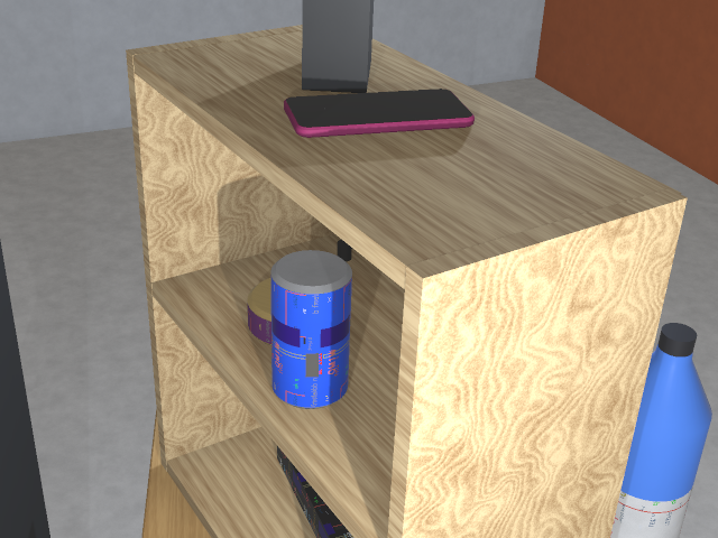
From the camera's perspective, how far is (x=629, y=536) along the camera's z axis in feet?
3.01

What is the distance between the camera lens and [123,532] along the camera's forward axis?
230.3 cm

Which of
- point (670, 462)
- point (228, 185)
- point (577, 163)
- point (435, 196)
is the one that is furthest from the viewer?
point (228, 185)

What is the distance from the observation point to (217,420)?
1.13 meters

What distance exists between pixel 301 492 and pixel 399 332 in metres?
0.24

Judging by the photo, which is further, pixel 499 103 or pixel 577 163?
pixel 499 103

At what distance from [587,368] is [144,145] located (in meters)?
0.47

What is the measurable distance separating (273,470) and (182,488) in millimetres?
103

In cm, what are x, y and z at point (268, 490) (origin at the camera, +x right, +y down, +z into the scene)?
(-10.0, 24.5, 108.3)

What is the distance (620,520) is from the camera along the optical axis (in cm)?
91.5

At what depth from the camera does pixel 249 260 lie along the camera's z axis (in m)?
1.04

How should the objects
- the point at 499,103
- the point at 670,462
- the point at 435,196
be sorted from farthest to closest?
the point at 670,462, the point at 499,103, the point at 435,196

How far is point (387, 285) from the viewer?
1011 mm

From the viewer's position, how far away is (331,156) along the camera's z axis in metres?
0.70

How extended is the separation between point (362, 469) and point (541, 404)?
0.542 ft

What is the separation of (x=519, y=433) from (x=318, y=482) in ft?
0.56

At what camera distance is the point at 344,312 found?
31.30 inches

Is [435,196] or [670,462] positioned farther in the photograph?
[670,462]

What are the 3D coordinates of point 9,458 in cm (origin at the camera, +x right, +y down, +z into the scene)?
(-43.3, 23.5, 121.4)

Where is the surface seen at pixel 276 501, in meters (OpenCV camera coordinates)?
(-0.090, 0.254, 1.068)

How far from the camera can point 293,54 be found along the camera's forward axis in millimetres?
898

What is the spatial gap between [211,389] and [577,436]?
505 millimetres
